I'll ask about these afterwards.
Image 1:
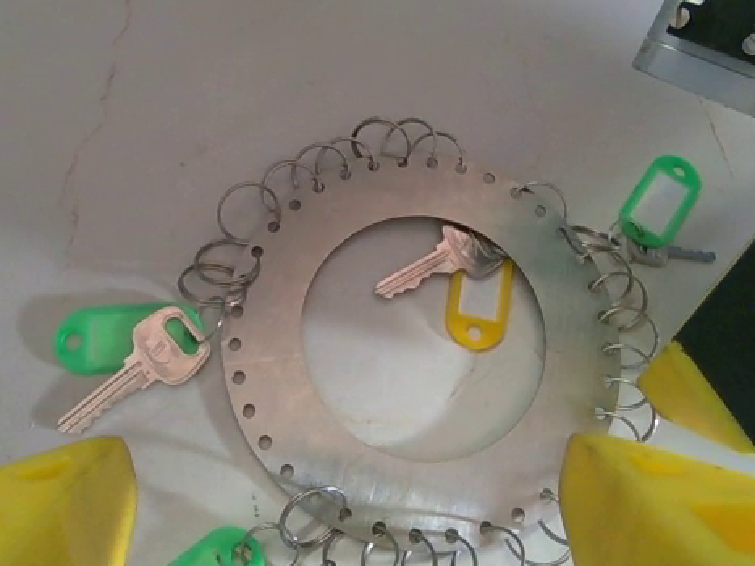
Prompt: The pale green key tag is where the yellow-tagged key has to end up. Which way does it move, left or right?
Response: right

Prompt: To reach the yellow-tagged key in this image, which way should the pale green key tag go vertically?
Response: down

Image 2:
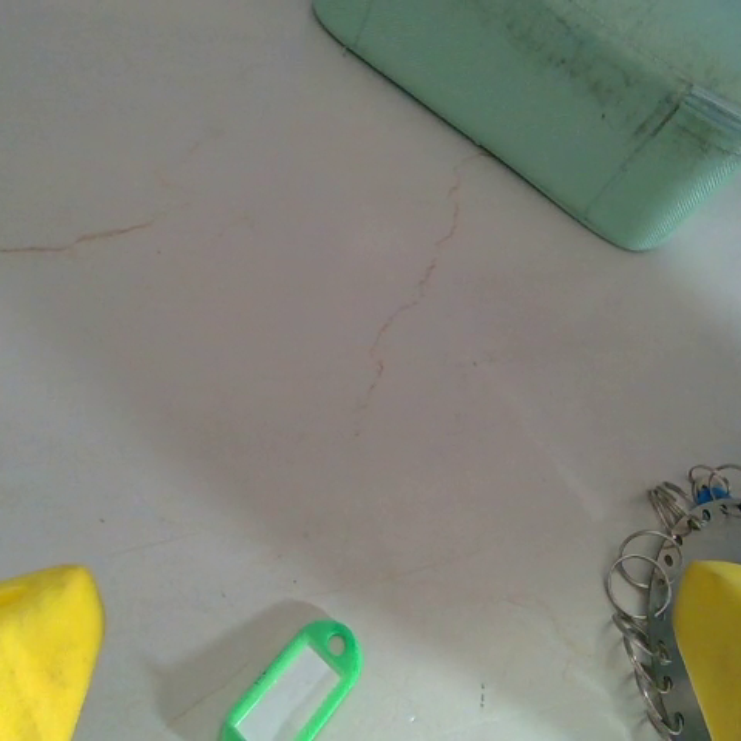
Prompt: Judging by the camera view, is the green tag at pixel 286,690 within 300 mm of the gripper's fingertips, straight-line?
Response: yep

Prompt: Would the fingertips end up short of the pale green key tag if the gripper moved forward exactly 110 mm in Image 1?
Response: yep

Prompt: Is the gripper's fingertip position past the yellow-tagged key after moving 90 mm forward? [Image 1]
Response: nope

